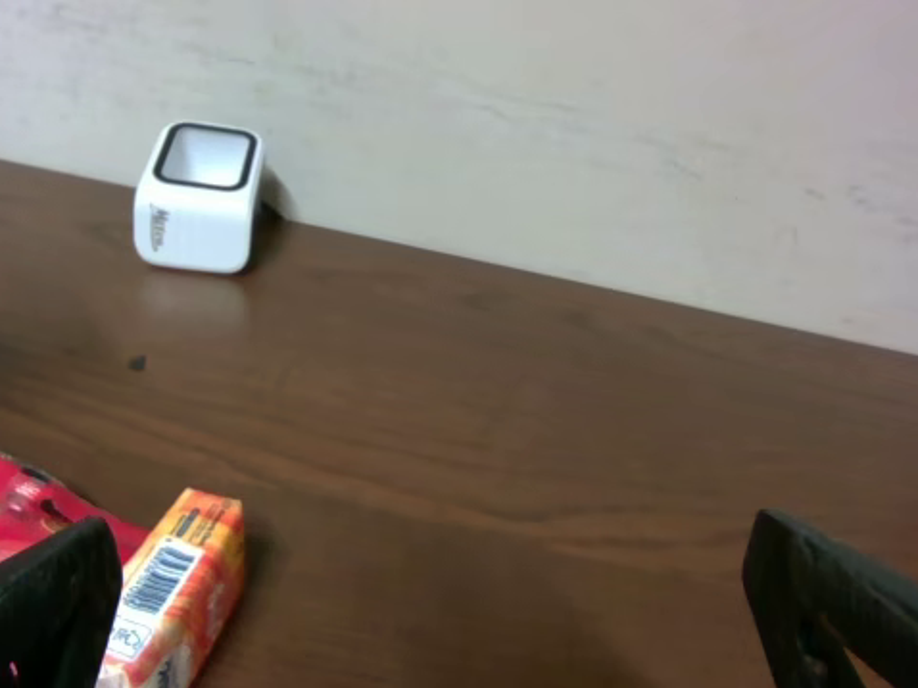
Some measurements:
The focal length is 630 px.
The arm's lateral step to align the jaws with the package located at (187, 565) is 8.2 cm to the left.
The gripper's remaining advance to be level with the package located at (187, 565) is 9.0 cm.
